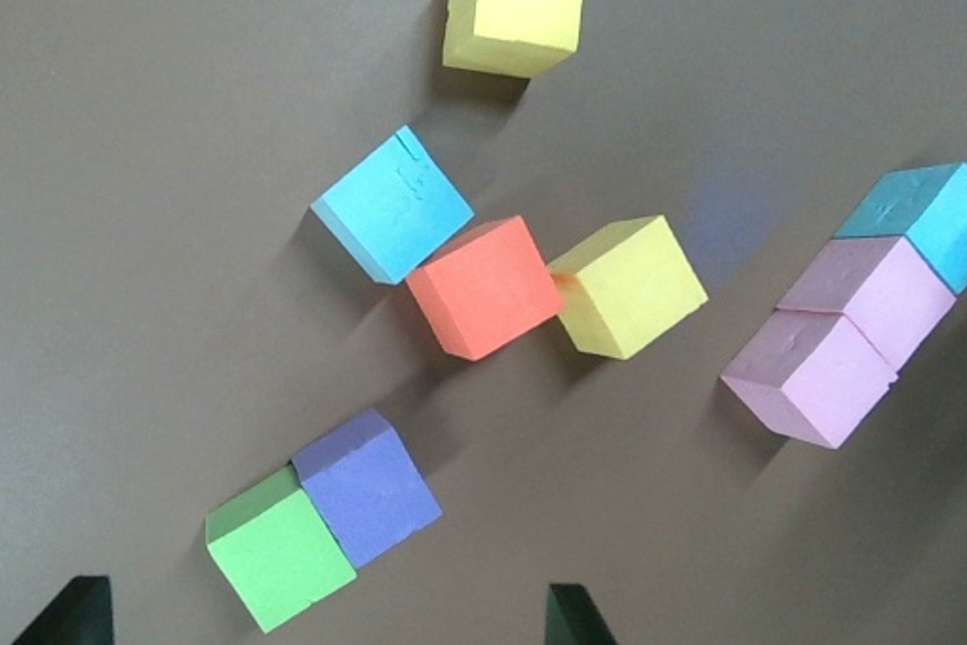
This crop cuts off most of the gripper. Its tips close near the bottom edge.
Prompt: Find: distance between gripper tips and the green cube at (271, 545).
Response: roughly 241mm

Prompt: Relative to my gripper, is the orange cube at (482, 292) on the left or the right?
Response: Right for the orange cube at (482, 292).

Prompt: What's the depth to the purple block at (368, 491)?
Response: The purple block at (368, 491) sits about 403mm away.

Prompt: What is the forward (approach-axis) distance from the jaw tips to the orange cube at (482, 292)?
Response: The orange cube at (482, 292): 249mm.

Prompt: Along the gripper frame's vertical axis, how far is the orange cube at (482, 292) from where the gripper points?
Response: Move 69mm up.

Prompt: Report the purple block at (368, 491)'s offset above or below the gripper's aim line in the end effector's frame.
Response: Move the gripper 40mm down.

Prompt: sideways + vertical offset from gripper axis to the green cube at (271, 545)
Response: Move 47mm left and 67mm down.

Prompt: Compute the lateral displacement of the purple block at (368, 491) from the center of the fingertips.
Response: Roughly 5mm right.

